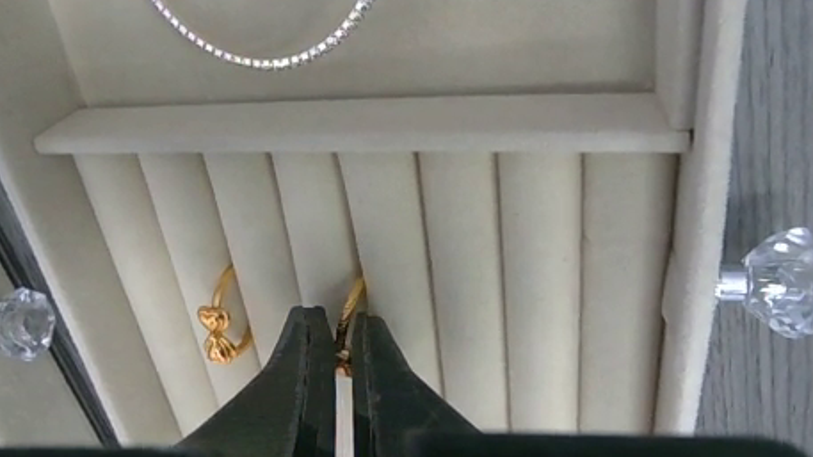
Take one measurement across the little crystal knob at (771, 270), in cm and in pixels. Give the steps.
Real size: about 1.5 cm
Edges: (771, 237), (771, 328)
Size in the image = 328 - 237 = 91 px
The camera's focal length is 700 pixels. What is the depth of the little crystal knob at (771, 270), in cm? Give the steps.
Depth = focal length * real size / size in the image = 700 * 1.5 / 91 = 11.5 cm
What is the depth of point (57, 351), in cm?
21.4
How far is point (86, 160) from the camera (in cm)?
15.0
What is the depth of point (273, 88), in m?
0.14
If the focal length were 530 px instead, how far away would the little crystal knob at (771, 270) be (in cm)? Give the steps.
Depth = focal length * real size / size in the image = 530 * 1.5 / 91 = 8.7 cm
